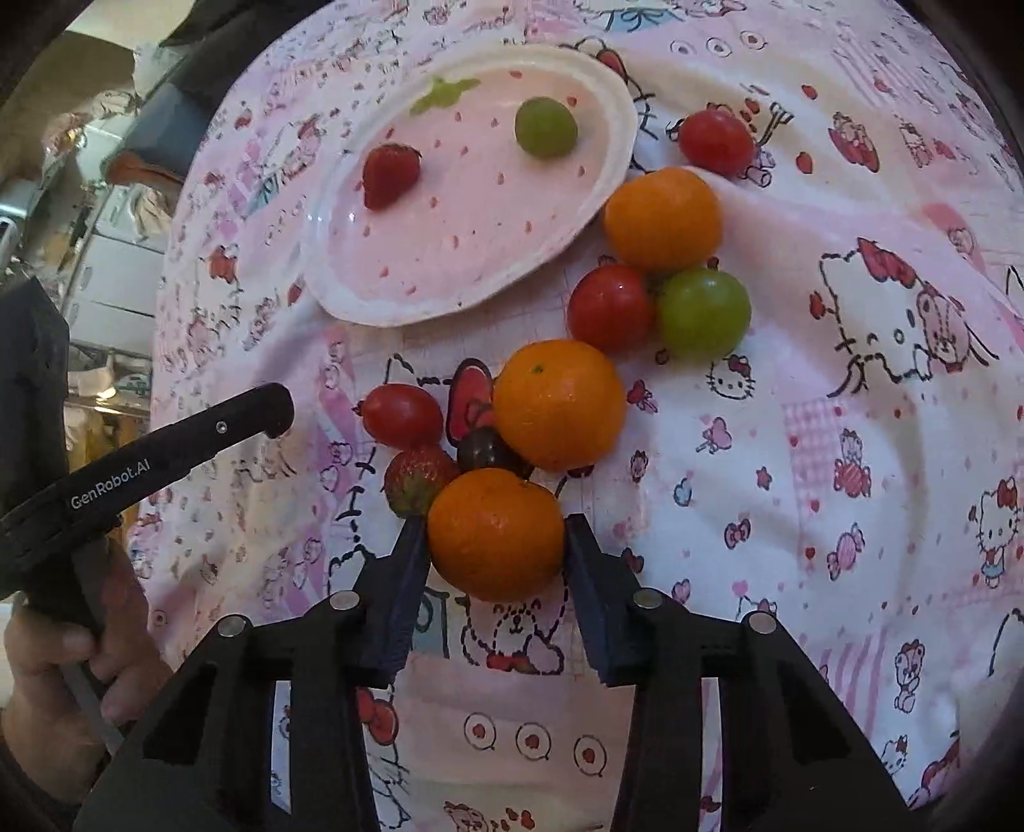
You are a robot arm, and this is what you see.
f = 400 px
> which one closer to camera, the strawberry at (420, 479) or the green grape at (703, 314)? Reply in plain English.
The green grape, it seems.
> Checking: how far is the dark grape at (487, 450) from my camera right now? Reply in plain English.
About 0.143 m from the camera.
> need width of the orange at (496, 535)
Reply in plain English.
About 0.038 m, judging by the image.
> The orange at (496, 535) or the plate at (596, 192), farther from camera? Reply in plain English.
My answer is the plate.
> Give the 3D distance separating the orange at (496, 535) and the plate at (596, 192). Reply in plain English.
That's roughly 0.129 m.
